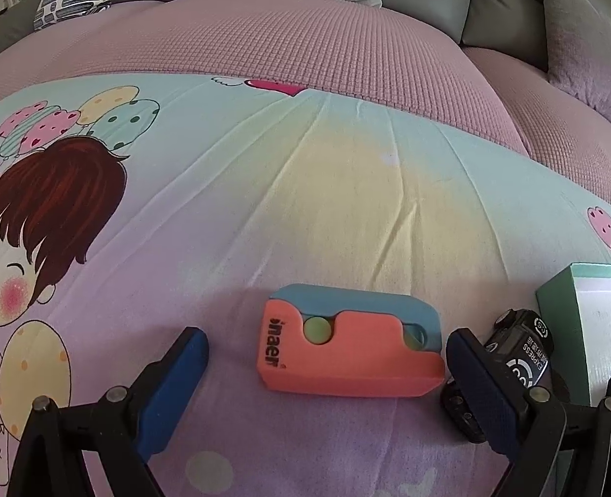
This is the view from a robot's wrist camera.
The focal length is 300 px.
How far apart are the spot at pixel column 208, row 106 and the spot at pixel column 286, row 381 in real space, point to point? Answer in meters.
That's roughly 0.190 m.
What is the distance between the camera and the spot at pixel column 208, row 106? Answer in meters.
The depth is 0.196 m.
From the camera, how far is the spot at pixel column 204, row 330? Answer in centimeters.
About 11.5 cm.
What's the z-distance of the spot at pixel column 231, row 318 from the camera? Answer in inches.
Somewhere near 4.7 in.
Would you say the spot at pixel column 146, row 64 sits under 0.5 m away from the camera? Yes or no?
yes
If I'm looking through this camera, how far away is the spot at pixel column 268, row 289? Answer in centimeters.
Roughly 12.7 cm.
